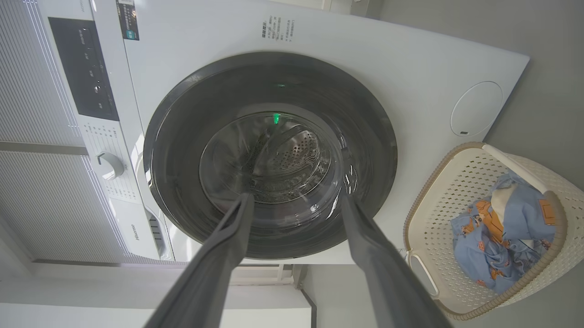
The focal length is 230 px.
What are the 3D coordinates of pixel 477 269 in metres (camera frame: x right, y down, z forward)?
(0.344, 0.191, 0.396)

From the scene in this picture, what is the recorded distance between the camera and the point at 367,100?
1.137 feet

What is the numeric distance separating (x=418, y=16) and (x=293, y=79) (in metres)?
0.703

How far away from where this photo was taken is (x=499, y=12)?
445 millimetres

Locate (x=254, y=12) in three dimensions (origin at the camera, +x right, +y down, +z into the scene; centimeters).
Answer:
(-5.1, -21.9, 31.3)

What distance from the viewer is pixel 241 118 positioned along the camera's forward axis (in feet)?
1.252

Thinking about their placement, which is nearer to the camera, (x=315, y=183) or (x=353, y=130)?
(x=353, y=130)

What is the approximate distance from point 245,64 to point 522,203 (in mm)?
444

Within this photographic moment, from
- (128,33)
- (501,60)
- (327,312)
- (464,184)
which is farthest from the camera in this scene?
(327,312)

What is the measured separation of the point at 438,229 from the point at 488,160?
0.629 feet

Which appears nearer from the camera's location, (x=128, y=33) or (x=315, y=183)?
(x=128, y=33)

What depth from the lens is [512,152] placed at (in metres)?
0.415

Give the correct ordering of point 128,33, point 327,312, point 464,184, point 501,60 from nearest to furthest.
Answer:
point 128,33 → point 501,60 → point 464,184 → point 327,312

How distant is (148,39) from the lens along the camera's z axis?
1.046 ft

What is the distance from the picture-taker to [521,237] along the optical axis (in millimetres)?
324

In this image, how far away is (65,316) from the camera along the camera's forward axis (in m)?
0.879

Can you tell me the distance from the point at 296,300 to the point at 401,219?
145.7 centimetres

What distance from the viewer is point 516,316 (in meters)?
0.368

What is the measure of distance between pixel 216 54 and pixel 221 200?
0.296 meters

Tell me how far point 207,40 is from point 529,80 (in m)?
0.567

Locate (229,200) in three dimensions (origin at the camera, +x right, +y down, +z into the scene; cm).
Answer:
(-13.7, 8.0, 50.3)

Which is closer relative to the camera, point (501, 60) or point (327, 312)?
point (501, 60)

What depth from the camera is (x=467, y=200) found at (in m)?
0.467
